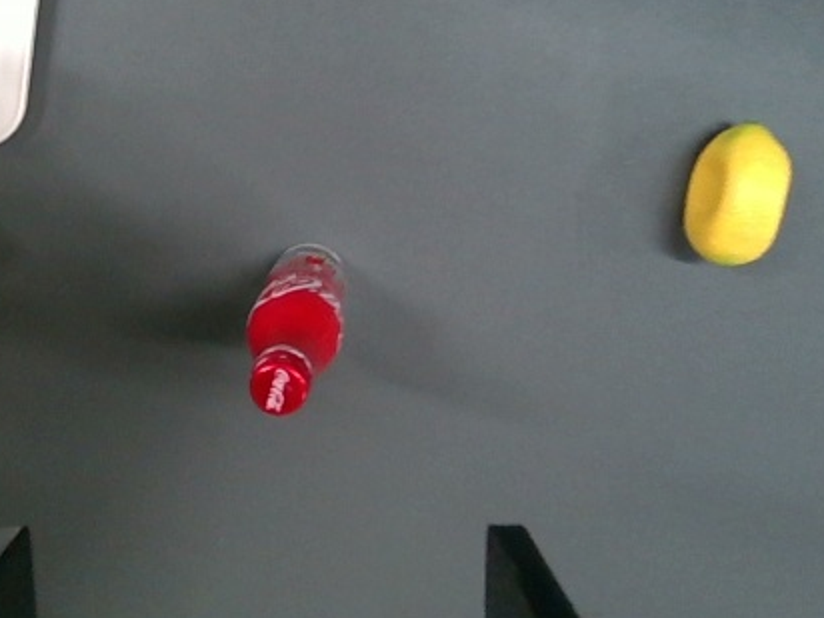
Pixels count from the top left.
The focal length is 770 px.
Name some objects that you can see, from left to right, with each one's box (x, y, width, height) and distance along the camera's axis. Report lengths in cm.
- red soda bottle: [246, 244, 98, 172]; 38.4 cm
- yellow mango: [684, 124, 108, 142]; 44.5 cm

